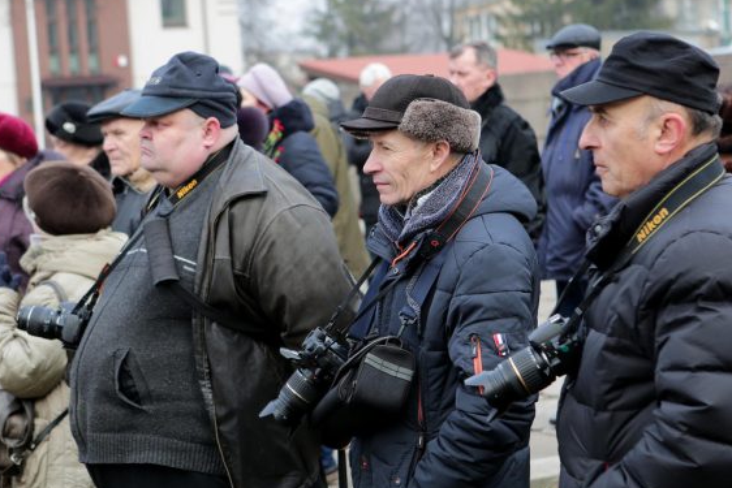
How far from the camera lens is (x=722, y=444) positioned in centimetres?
304

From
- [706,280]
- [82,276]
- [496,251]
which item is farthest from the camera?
[82,276]

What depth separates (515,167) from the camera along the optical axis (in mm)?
8658

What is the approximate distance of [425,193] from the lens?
159 inches

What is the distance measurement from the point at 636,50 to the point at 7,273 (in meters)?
2.72

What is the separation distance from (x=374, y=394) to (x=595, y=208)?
4.31m

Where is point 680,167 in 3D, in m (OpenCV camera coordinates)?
(0.67, -0.16, 3.29)

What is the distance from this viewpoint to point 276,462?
167 inches

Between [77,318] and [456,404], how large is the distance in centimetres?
131

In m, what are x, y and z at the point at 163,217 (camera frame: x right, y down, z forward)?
(-0.57, -0.07, 4.34)

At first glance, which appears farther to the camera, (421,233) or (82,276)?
(82,276)

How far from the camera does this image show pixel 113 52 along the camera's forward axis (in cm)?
5827

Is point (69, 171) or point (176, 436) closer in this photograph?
point (176, 436)

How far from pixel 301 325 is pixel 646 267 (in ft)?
4.09

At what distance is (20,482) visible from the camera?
513cm

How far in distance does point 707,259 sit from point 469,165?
107 centimetres

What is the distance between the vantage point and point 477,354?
3688 millimetres

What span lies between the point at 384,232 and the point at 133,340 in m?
0.76

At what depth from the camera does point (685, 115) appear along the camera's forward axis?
10.9 feet

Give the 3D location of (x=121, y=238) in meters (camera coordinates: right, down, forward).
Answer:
(-0.85, -0.02, 5.36)

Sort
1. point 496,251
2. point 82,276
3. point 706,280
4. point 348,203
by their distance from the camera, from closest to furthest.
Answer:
point 706,280, point 496,251, point 82,276, point 348,203

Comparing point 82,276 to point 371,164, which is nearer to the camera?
point 371,164

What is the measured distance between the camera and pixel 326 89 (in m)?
12.5
